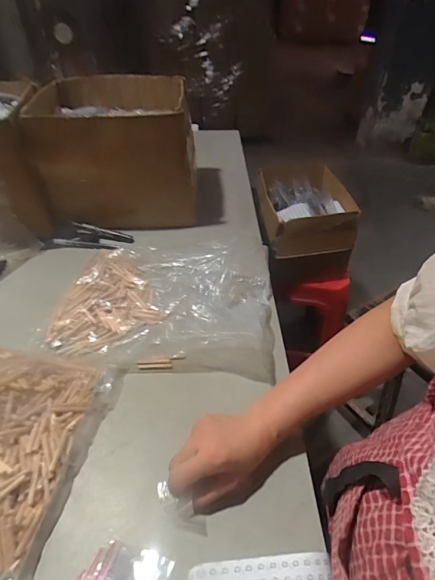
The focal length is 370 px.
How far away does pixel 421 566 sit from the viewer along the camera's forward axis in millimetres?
216

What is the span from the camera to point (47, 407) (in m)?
0.48

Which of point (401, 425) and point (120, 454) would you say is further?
point (120, 454)

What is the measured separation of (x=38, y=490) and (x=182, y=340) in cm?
24.6

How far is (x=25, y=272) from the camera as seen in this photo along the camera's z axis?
707 mm

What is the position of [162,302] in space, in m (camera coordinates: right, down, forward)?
(-0.092, 0.021, 0.618)

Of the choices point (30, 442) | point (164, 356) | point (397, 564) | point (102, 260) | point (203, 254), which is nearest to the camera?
point (397, 564)

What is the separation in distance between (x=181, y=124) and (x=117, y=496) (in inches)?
25.24

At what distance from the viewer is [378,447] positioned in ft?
1.23

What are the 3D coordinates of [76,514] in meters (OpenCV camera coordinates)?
(-0.158, 0.250, 0.411)

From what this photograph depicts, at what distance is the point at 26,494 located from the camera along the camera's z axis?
396 mm

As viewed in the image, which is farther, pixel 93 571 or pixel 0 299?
pixel 0 299

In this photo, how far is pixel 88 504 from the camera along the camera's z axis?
0.42 m

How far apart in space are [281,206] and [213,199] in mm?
389

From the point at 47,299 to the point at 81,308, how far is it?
105mm

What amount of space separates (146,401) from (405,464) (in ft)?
1.16

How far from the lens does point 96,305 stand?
24.52 inches

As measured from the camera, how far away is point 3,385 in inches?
18.36

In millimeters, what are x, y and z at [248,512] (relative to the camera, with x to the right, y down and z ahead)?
(35, 249, 412)

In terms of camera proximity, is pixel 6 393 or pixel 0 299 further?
pixel 0 299

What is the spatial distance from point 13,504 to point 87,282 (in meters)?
0.37

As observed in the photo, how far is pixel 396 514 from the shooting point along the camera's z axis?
296mm

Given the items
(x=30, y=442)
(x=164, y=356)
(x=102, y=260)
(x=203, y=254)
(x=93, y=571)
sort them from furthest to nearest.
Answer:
(x=102, y=260) → (x=203, y=254) → (x=164, y=356) → (x=30, y=442) → (x=93, y=571)
